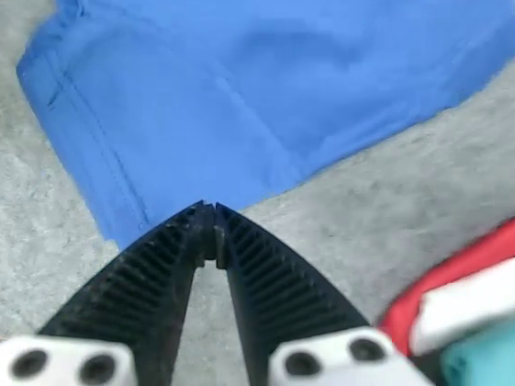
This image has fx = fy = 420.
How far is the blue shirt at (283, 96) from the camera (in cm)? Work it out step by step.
Physical size ≈ 22.0 cm
Edge pixels: (26, 96), (469, 96)
Apparent size = 469 − 26 = 443 px
Distance from the camera = focal length × physical size / apparent size = 420 × 22.0 / 443 = 20.9 cm
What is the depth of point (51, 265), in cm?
23.6
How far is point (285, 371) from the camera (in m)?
0.074
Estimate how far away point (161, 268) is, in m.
0.103
